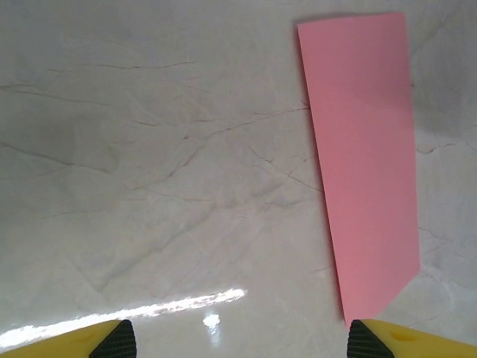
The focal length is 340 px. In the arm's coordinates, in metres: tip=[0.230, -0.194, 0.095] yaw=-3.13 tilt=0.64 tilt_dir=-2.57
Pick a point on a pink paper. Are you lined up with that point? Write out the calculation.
Pink paper: pixel (355, 56)
Spot straight below the gripper: (150, 266)
Gap right in the image ≈ 0.128 m
Gap up in the image ≈ 0.111 m
Image right, in the arm's axes = (cos(yaw), sin(yaw)) = (cos(-3.13), sin(-3.13)) = (-1.000, -0.012)
Image up, in the arm's axes = (-sin(yaw), cos(yaw)) = (0.012, -1.000)
Move = gap right · image right + gap up · image up = 0.128 · (-1.000, -0.012) + 0.111 · (0.012, -1.000) = (-0.127, -0.113) m
Target = tip + move = (0.230, -0.194) + (-0.127, -0.113) = (0.103, -0.307) m
Length of the move = √((-0.127)² + (-0.113)²) = 0.170 m
Lined up (within 0.02 m)? 0.170 ≥ 0.02, so no
